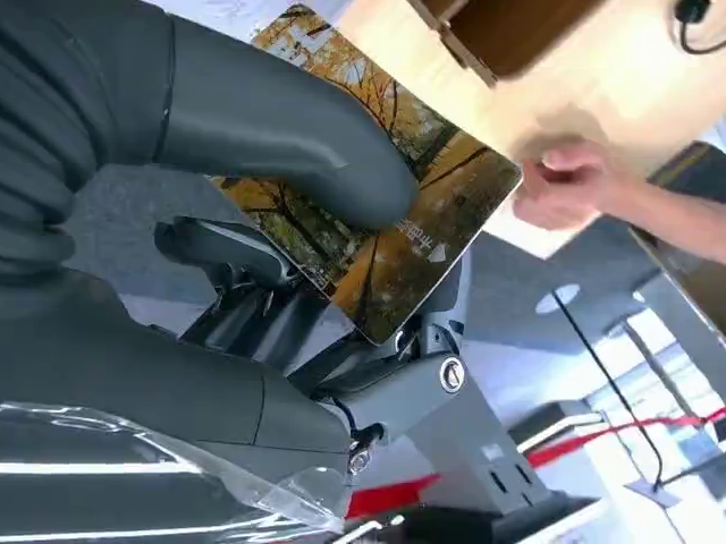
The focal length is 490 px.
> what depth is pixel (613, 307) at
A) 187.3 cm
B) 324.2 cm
B
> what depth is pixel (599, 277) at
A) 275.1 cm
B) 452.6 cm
A
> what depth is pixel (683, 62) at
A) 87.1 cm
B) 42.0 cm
B
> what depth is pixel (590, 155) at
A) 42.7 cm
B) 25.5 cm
A
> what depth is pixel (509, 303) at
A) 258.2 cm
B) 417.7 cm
A
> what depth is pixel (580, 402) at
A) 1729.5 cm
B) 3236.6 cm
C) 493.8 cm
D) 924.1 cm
C
